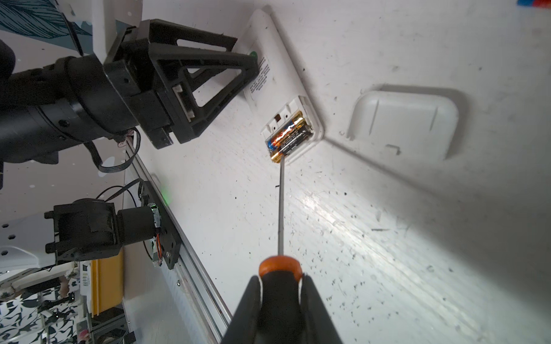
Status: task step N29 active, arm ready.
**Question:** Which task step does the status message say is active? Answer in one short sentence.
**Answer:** The active task step is N29.

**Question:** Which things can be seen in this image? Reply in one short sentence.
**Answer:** There are robot arms with black grippers, a white device with batteries, a loose white cover and a thin metal tool.

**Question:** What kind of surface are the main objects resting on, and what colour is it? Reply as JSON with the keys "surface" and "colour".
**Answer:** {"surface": "table", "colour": "white"}

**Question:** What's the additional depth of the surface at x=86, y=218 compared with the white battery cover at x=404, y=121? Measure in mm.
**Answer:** 216 millimeters.

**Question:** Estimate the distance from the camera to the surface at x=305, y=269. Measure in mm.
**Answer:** 178 millimeters.

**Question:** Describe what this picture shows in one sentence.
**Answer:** A black robot gripper holds a white battery-powered device on a white table while a thin metal tool with an orange and black handle reaches toward its open battery compartment.

